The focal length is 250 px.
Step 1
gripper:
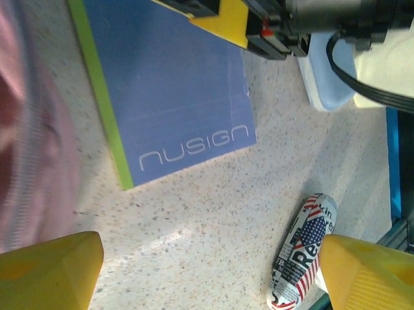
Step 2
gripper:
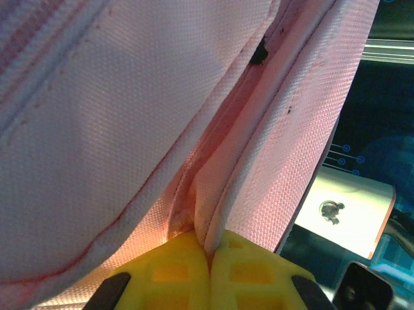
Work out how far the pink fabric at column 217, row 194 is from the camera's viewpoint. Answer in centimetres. 7.8
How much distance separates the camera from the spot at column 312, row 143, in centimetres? 10.6
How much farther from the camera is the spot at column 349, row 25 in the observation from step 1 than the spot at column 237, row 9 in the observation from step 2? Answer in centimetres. 4.5
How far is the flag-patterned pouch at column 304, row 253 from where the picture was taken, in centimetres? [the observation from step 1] 29.7
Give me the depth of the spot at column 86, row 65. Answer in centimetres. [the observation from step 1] 18.8
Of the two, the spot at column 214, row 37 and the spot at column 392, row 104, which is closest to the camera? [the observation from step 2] spot at column 214, row 37
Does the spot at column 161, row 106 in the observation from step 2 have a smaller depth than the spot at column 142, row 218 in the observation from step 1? yes
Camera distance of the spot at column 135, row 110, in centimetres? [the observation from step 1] 21.1
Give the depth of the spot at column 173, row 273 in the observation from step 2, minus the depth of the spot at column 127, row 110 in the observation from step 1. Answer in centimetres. -14.3
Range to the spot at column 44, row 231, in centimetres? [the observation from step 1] 17.9
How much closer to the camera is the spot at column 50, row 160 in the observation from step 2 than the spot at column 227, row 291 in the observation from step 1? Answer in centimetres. 21.6
